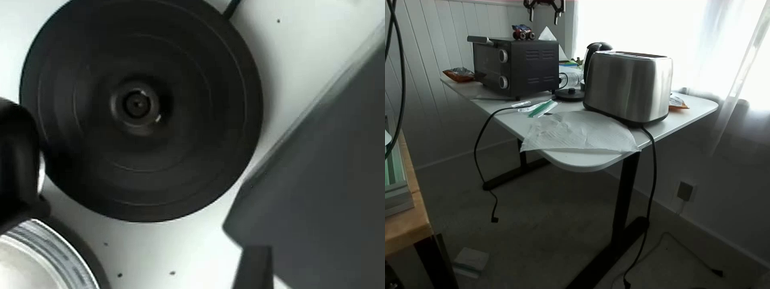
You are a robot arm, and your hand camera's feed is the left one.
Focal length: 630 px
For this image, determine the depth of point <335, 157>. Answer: 0.211 m.
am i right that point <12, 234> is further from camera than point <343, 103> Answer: Yep.
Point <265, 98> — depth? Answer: 0.411 m.
